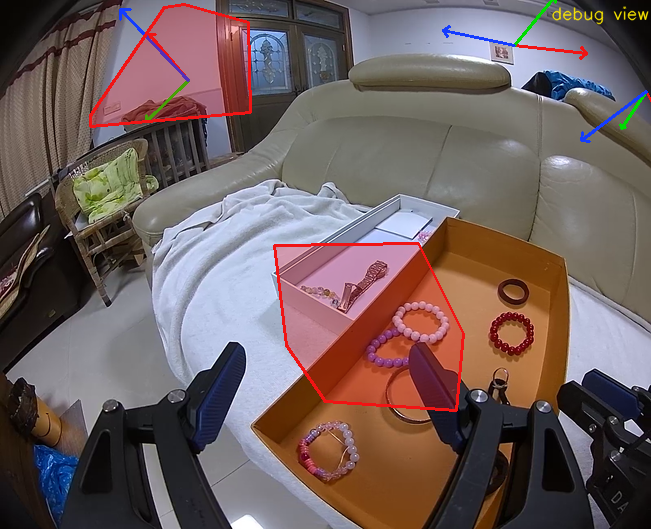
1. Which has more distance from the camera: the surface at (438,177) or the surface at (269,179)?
the surface at (269,179)
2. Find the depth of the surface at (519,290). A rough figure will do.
approx. 11 inches
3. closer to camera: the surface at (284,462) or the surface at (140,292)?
the surface at (284,462)
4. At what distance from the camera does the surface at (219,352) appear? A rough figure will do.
approx. 11 inches
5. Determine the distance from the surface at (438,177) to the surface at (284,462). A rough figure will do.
approx. 21 inches
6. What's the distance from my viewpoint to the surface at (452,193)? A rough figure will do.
approx. 17 inches
